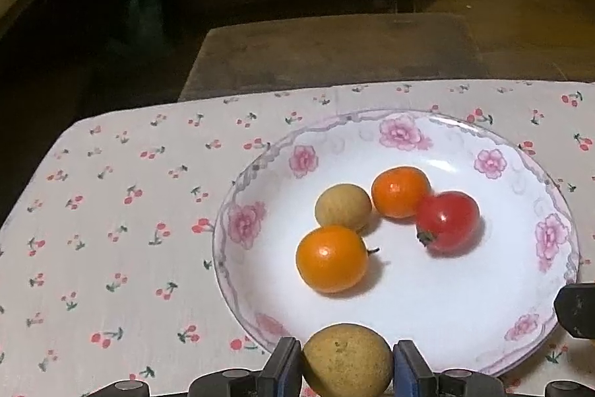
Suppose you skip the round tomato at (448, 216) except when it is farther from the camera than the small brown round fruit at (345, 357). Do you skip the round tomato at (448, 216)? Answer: no
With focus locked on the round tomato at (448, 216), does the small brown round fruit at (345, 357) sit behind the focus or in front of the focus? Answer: in front of the focus
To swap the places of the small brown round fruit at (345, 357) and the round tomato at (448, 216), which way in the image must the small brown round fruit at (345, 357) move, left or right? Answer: right
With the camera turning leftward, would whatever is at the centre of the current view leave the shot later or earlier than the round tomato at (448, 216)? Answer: later
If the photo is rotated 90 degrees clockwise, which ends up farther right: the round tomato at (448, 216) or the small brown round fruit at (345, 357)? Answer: the round tomato
